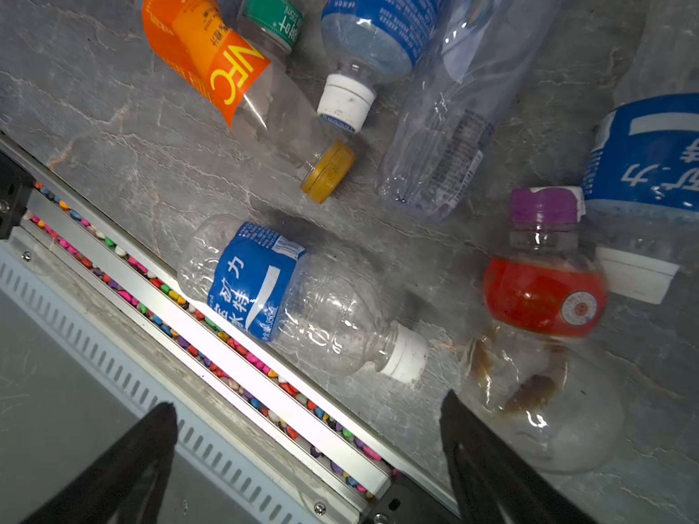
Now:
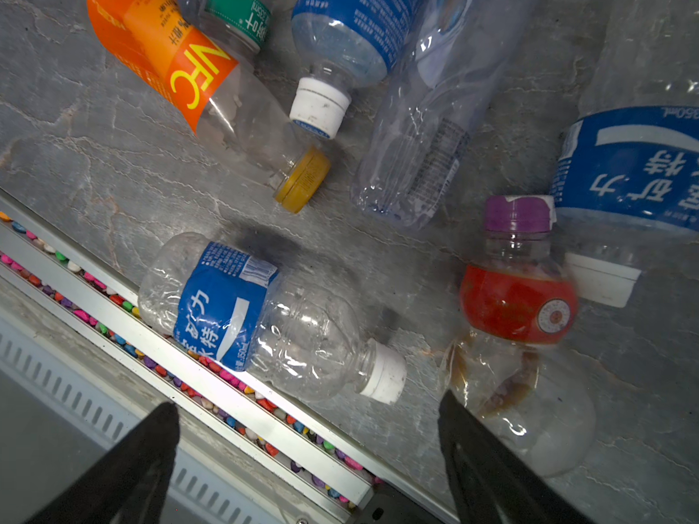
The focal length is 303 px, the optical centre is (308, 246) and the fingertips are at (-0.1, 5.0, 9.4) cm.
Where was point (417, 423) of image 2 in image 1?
[436, 417]
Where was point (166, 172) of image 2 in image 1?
[204, 166]
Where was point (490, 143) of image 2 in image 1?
[518, 137]
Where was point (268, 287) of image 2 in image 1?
[297, 260]
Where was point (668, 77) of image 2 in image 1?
out of view
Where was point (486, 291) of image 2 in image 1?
[508, 282]
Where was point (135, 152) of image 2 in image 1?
[177, 147]
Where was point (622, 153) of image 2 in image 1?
[657, 142]
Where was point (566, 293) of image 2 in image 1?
[593, 286]
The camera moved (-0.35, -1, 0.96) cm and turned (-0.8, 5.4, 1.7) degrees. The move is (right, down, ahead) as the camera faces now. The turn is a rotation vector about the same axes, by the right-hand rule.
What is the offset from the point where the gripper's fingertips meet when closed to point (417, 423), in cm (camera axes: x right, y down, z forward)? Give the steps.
Same point in image 1: (436, 417)
Lens distortion: small
Corrected for the turn = (436, 417) rotated by (0.8, -5.4, -1.7) degrees = (407, 402)
Disparity in y = 402 - 423 = -21 px
Pixels from centre = 402 - 246 = 156 px
Depth = (focal length · move down - pixels from centre · move ahead) / disparity = (303 · (-1) - 156 · 0.96) / (-21) = (-303 - 149.76) / (-21) = -452.76 / (-21) = 21.6 cm
Right of the camera ≈ 7.8 cm
Down from the camera ≈ 11.8 cm
Offset = (right, down, depth) - fingertips = (7.8, 11.8, 21.6) - (-0.1, 5.0, 9.4) = (7.9, 6.8, 12.2) cm
If I closed now, would that point be between the fingertips? no
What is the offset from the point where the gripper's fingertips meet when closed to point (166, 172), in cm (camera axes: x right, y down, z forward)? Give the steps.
Same point in image 1: (204, 166)
Lens distortion: small
Corrected for the turn = (204, 166) rotated by (0.8, -5.4, -1.7) degrees = (168, 162)
Disparity in y = 162 - 172 = -10 px
Pixels from centre = 162 - 246 = -84 px
Depth = (focal length · move down - pixels from centre · move ahead) / disparity = (303 · (-1) - (-84) · 0.96) / (-10) = (-303 - (-80.64)) / (-10) = -222.36 / (-10) = 22.2 cm
Right of the camera ≈ -10.4 cm
Down from the camera ≈ -5.1 cm
Offset = (right, down, depth) - fingertips = (-10.4, -5.1, 22.2) - (-0.1, 5.0, 9.4) = (-10.3, -10.1, 12.8) cm
If I closed now, would that point be between the fingertips? no
